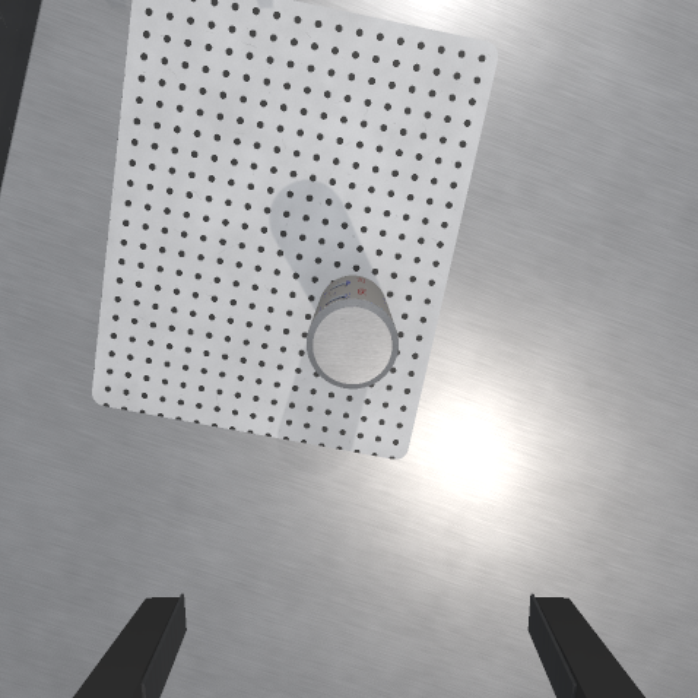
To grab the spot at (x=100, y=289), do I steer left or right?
In this image, the spot at (x=100, y=289) sits on the gripper's left.
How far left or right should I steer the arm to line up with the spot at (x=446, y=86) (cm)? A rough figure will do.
The horizontal offset in the image from the tool tip to the spot at (x=446, y=86) is 7 centimetres right.
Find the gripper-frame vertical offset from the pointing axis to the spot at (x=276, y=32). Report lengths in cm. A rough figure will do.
The gripper's vertical error to the spot at (x=276, y=32), expressed in its own frame, is 20 centimetres up.
